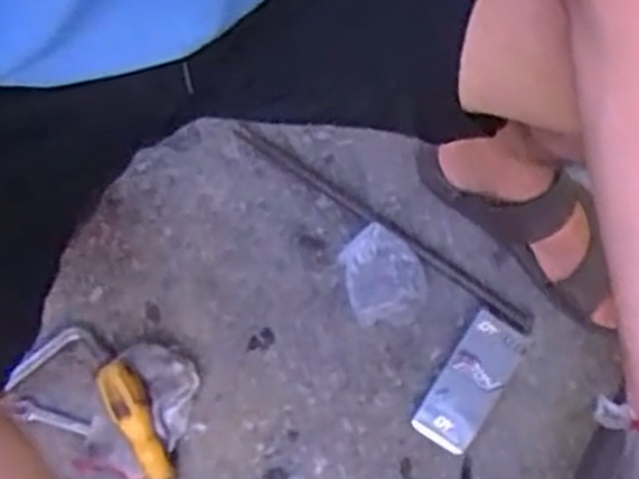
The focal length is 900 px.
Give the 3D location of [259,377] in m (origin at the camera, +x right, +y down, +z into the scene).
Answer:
(-0.056, 0.129, 0.838)

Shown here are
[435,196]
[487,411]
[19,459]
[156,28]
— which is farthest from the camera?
[435,196]

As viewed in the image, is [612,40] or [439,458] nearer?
[612,40]

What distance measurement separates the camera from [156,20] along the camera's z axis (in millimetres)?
455

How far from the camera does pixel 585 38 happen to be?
36.0cm

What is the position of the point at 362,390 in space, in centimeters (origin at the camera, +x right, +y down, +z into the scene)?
(4.0, 14.1, 83.5)

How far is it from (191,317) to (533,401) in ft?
1.093

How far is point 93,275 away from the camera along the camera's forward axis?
0.866m

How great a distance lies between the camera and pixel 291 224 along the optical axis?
2.905 feet

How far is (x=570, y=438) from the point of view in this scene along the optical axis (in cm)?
81.4

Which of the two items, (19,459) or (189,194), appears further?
(189,194)

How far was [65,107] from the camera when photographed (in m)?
0.623

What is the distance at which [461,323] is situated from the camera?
0.850 meters

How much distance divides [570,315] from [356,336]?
20.6 centimetres

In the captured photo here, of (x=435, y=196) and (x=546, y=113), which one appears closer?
(x=546, y=113)

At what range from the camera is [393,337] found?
0.849 metres

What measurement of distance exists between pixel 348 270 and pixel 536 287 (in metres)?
0.184

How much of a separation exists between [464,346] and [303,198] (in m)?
0.215

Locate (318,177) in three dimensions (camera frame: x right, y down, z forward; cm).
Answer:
(-0.1, -6.1, 89.2)

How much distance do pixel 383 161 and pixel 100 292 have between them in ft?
0.998

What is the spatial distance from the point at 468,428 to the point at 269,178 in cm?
31.3

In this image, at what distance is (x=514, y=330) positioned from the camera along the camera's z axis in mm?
825

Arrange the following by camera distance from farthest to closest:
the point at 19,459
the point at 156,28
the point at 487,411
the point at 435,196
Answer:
1. the point at 435,196
2. the point at 487,411
3. the point at 156,28
4. the point at 19,459
